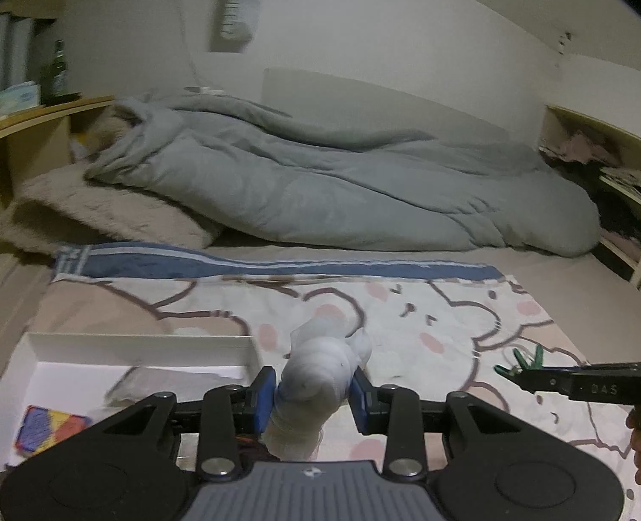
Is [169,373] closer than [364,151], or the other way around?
[169,373]

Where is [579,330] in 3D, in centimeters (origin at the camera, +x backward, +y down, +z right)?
(-59.1, 15.0, 65.7)

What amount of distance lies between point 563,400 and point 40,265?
3.352 feet

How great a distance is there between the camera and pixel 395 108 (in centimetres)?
116.5

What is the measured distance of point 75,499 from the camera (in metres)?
0.03

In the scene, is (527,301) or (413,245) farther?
(413,245)

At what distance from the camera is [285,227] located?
0.69 m

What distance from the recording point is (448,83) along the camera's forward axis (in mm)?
1158

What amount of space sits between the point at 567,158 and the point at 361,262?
137.3 cm

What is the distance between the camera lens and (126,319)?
1.326ft

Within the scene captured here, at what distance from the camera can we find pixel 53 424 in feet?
0.69

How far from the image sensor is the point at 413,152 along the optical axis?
41.60 inches

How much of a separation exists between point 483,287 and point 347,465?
2.268ft

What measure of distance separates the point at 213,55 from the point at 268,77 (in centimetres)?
22.2

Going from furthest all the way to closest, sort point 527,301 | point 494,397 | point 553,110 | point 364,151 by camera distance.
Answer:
point 553,110 > point 364,151 > point 527,301 > point 494,397

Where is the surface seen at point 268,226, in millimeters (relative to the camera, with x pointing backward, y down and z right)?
(-678, -74, -111)

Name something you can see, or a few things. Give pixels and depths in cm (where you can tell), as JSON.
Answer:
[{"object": "multicoloured block", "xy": [50, 428]}, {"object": "box", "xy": [142, 342], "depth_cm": 33.8}]

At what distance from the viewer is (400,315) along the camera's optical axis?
1.703 ft
